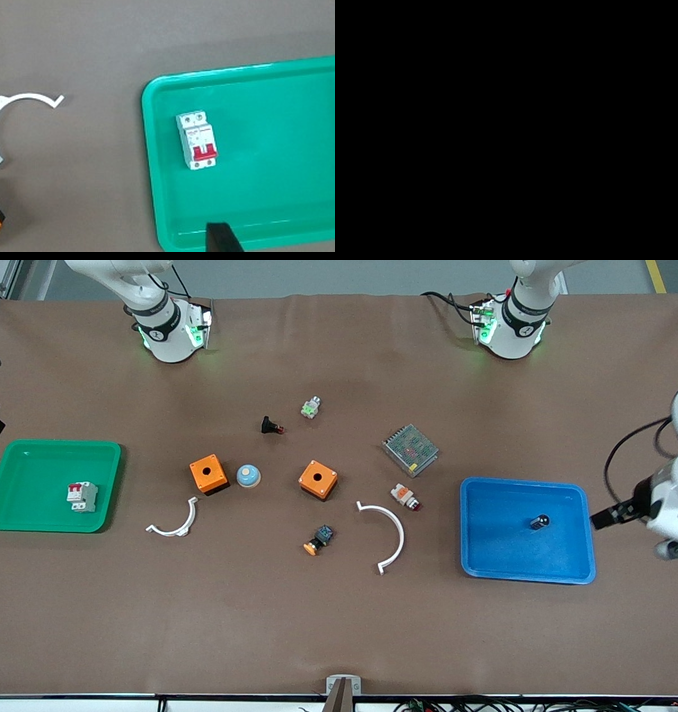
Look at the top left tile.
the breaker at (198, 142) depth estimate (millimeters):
607
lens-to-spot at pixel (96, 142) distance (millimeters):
652
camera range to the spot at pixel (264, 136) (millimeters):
686
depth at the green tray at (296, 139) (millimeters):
694
